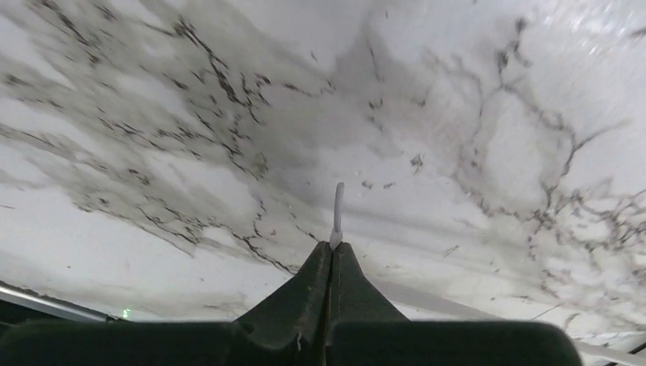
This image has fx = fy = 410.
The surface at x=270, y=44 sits 12 cm from the camera.
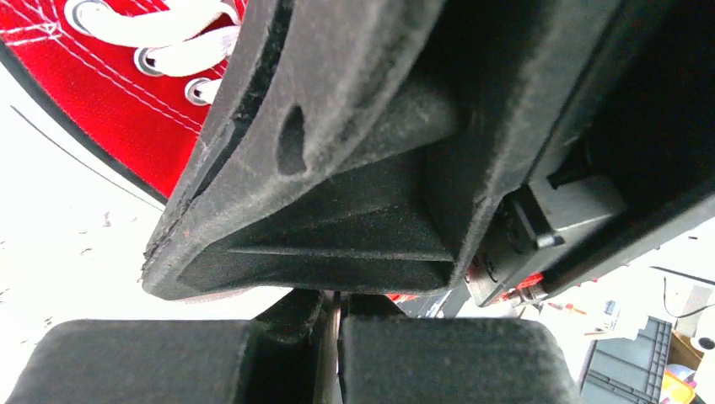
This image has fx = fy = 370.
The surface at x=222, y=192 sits 6 cm from the camera.
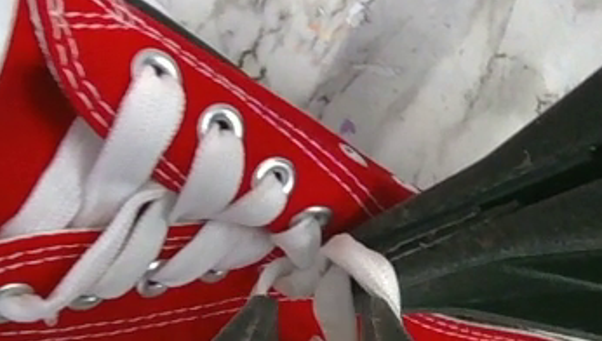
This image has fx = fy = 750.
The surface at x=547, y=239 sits 13 cm from the camera.
